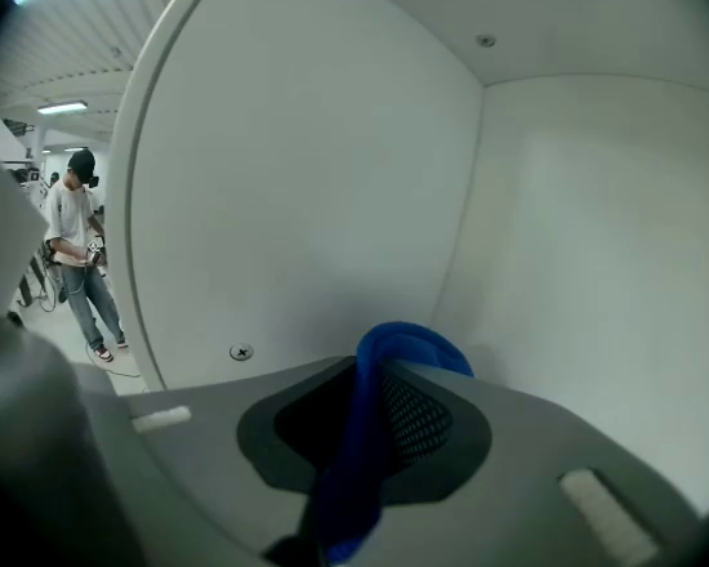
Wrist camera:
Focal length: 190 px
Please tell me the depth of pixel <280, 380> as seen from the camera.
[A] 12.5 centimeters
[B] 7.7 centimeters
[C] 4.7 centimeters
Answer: B
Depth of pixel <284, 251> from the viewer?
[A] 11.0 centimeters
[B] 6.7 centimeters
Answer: A
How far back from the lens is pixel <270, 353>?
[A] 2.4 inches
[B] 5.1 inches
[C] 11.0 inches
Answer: B
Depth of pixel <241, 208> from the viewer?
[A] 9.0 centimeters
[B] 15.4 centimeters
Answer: A
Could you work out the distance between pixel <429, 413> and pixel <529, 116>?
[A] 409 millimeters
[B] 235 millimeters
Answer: B
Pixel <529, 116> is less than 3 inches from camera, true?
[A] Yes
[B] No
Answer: B
